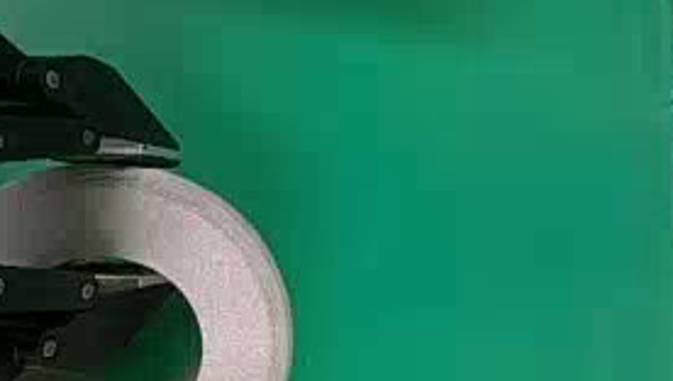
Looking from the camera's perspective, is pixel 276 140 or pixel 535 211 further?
pixel 535 211

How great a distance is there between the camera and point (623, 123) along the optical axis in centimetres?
37.2

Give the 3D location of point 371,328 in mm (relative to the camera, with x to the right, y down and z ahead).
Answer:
(19, 74, 277)

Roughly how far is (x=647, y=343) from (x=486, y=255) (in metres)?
0.167

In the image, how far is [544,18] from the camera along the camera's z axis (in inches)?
13.62

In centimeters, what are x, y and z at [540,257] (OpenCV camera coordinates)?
(13.2, 4.3, 32.8)

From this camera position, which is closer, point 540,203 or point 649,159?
point 540,203

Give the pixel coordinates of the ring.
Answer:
(247, 345)

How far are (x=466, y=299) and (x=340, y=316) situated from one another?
8.1 centimetres

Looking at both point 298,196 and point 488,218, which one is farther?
point 488,218

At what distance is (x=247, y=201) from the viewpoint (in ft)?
0.840

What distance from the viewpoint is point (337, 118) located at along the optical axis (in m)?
0.276

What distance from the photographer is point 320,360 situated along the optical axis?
0.866ft

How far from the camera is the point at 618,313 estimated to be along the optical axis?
35.4 cm

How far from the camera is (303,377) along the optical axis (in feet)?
0.852

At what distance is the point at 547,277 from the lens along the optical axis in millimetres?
329

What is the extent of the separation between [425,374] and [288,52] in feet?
0.614

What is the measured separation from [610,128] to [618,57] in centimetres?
5.6
